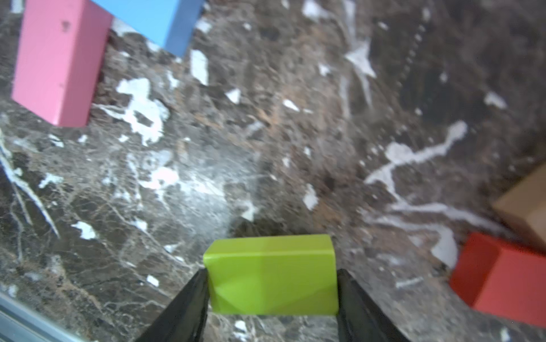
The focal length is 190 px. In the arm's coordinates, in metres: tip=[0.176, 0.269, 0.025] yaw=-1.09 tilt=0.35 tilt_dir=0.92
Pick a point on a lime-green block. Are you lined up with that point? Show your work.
Lime-green block: pixel (270, 276)
Going straight down, the gripper lands at: (272, 280)
Gap right in the picture ≈ 0.000 m
Gap up in the picture ≈ 0.008 m
Picture right, in the arm's axes = (cos(yaw), sin(yaw)) = (cos(-1.09), sin(-1.09)) = (0.462, -0.887)
Picture up, in the arm's axes = (-sin(yaw), cos(yaw)) = (0.887, 0.462)
Move = gap right × picture right + gap up × picture up = 0.000 × (0.462, -0.887) + 0.008 × (0.887, 0.462) = (0.007, 0.004) m
New position = tip + move = (0.176, 0.269) + (0.007, 0.004) = (0.183, 0.273) m
Length of the move = √(0.007² + 0.004²) = 0.008 m
Lined up (within 0.02 m)? 0.008 < 0.02, so yes
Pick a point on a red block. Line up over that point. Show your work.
Red block: pixel (497, 280)
Going straight down, the gripper lands at: (272, 280)
Gap right in the picture ≈ 0.096 m
Gap up in the picture ≈ 0.011 m
Picture right, in the arm's axes = (cos(yaw), sin(yaw)) = (cos(-1.09), sin(-1.09)) = (0.462, -0.887)
Picture up, in the arm's axes = (-sin(yaw), cos(yaw)) = (0.887, 0.462)
Move = gap right × picture right + gap up × picture up = 0.096 × (0.462, -0.887) + 0.011 × (0.887, 0.462) = (0.054, -0.080) m
New position = tip + move = (0.176, 0.269) + (0.054, -0.080) = (0.230, 0.189) m
Length of the move = √(0.054² + (-0.080)²) = 0.097 m
Already lined up (within 0.02 m)? 0.097 ≥ 0.02, so no
